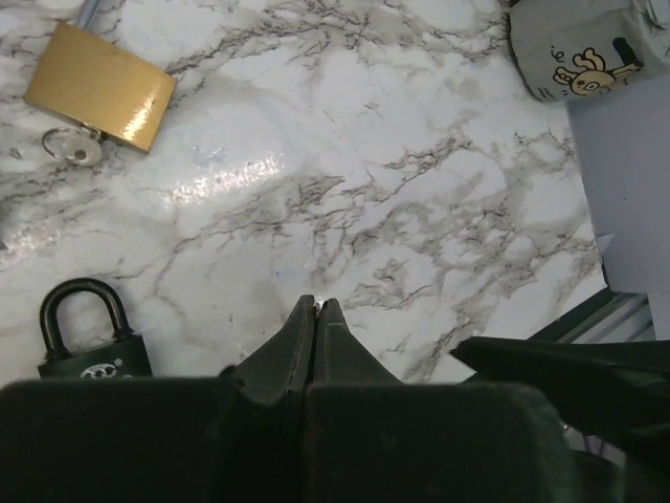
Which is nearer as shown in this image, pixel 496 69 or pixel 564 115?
pixel 496 69

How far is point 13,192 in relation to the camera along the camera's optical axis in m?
0.228

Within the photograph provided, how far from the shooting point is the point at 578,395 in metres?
0.144

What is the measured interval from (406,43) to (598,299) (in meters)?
0.370

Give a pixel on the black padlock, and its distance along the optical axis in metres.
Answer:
(92, 341), 0.245 metres

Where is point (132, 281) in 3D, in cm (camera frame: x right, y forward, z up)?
(-12.8, 25.5, -1.6)

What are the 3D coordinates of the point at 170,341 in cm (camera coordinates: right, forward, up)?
(-10.9, 26.5, -5.5)

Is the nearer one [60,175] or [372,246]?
[60,175]

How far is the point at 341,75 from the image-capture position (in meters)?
0.322

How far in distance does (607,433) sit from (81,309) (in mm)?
272

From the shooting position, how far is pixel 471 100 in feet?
1.260

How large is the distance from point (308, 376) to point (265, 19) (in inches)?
11.53

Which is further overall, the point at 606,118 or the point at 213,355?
the point at 606,118

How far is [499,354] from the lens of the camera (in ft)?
0.495

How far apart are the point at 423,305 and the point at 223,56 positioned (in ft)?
0.817

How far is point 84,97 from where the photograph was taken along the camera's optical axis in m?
0.230

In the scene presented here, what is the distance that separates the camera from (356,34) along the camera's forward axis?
328 millimetres

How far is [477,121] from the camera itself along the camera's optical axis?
0.387m
